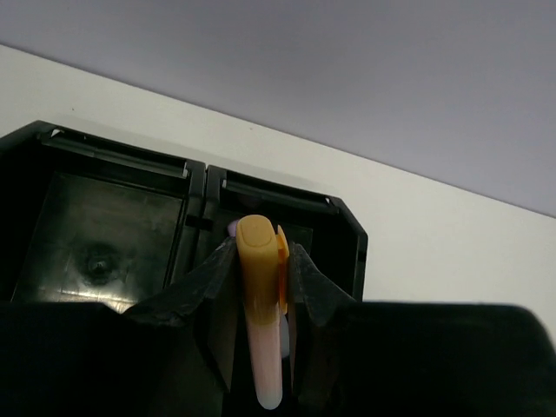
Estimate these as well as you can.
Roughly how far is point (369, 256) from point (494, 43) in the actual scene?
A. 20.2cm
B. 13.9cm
A.
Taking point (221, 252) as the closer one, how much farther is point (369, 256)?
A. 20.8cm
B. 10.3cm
A.
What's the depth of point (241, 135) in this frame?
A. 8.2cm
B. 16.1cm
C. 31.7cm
C.
